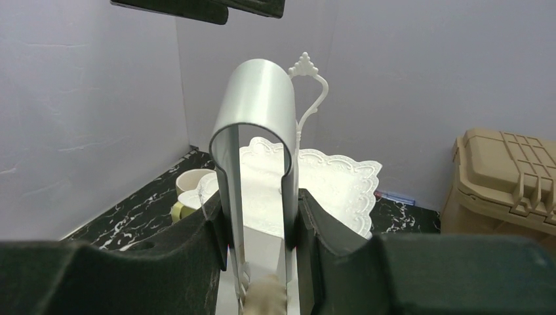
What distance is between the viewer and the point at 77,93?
0.547 m

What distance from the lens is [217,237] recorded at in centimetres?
9.4

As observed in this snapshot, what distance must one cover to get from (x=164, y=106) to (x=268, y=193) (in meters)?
0.625

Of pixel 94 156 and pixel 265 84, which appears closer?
pixel 265 84

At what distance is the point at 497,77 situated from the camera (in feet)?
1.788

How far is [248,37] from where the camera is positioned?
70.6cm

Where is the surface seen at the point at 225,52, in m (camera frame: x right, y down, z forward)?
(-0.140, -0.283, 0.743)

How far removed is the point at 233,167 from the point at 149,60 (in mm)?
708

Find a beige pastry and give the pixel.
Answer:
[266, 293]

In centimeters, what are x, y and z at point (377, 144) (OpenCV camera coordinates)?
(24.1, -4.0, 69.4)

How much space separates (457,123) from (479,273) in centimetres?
68.3

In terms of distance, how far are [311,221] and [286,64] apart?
0.662 m

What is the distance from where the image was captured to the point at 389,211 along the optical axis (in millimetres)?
659

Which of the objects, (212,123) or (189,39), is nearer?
(189,39)

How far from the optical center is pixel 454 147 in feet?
1.938

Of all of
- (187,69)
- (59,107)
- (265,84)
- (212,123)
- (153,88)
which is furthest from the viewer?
(212,123)

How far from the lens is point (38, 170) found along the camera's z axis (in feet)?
1.672

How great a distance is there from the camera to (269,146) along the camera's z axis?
1.065 ft
